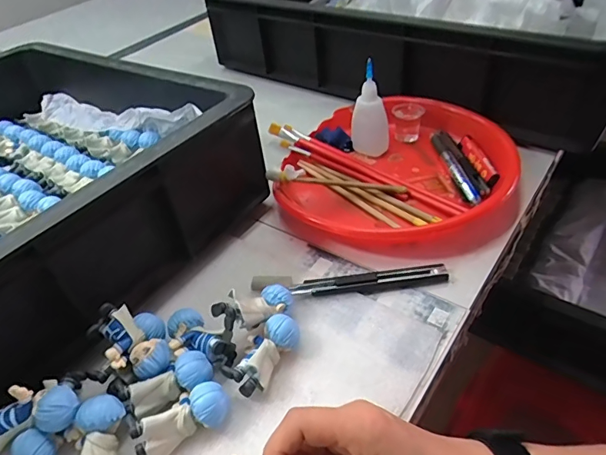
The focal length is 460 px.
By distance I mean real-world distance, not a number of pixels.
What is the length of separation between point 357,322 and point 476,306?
10.6 centimetres

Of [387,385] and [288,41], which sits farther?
[288,41]

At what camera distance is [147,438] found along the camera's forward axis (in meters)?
0.29

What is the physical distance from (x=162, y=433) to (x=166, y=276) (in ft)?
0.52

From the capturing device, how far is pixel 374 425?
0.24 m

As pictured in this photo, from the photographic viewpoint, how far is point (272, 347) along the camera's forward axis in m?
0.34

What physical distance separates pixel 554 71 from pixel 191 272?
15.95 inches

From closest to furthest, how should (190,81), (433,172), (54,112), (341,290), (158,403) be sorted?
(158,403) < (341,290) < (190,81) < (433,172) < (54,112)

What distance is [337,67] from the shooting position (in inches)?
25.02

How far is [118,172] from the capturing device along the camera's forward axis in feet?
1.10

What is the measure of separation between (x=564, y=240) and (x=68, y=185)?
67.8 cm

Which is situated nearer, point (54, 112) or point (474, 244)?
point (474, 244)

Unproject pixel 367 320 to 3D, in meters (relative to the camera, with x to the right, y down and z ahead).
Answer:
(0.051, 0.074, 0.367)

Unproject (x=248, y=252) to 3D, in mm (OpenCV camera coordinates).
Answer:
(-52, 24, 439)

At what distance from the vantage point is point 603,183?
0.74 m

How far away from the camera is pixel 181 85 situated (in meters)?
0.46

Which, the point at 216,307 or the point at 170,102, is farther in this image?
the point at 170,102

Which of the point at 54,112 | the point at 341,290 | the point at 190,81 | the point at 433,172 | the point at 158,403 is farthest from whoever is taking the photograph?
the point at 54,112

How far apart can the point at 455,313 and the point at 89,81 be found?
1.615 feet

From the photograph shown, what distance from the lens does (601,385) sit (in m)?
0.57

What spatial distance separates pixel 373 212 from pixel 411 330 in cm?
14.4

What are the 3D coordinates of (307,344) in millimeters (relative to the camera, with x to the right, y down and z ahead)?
(3, 90, 352)

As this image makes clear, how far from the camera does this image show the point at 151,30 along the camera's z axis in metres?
0.97
